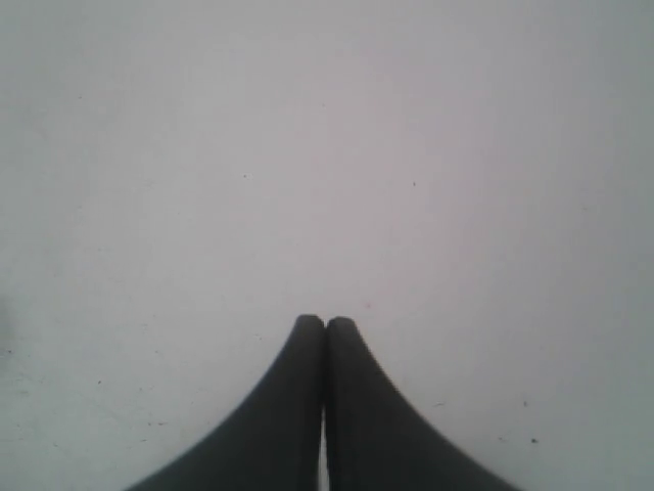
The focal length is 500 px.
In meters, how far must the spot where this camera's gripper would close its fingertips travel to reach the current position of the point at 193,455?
0.058

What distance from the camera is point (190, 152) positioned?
298 millimetres

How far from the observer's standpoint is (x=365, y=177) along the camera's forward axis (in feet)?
1.013

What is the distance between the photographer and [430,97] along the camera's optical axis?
1.084 ft

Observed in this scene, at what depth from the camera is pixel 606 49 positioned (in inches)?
14.17

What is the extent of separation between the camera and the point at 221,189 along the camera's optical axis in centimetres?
29.4

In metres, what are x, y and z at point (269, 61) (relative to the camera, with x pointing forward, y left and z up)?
(0.321, 0.036, 0.103)

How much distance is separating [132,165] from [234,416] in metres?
0.245

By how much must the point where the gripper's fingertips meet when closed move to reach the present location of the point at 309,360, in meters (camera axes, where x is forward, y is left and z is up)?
(-0.026, 0.003, 0.006)

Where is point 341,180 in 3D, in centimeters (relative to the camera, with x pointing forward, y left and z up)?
(30.6, -1.0, 2.7)

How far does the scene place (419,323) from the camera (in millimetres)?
288

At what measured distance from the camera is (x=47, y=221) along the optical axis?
276 mm

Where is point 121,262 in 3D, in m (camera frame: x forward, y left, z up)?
(0.276, 0.111, -0.020)

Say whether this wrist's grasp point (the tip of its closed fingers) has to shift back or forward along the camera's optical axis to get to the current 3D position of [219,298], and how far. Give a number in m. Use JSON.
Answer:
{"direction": "forward", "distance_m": 0.157}

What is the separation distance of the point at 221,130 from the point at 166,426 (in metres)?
0.167

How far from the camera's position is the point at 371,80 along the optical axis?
12.91 inches

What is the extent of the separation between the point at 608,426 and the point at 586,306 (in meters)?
0.067

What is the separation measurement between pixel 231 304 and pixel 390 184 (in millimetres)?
119

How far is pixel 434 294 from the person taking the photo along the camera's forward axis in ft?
0.966

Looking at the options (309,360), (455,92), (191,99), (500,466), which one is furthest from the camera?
(455,92)

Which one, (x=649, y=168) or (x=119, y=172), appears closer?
(x=119, y=172)

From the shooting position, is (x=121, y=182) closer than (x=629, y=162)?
Yes

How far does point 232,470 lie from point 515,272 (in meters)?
0.274

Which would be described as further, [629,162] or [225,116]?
[629,162]

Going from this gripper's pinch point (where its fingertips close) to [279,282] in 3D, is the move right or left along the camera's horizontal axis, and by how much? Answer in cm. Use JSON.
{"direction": "left", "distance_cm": 2.5}

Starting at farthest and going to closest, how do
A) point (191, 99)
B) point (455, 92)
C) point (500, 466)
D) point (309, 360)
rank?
point (455, 92)
point (191, 99)
point (500, 466)
point (309, 360)
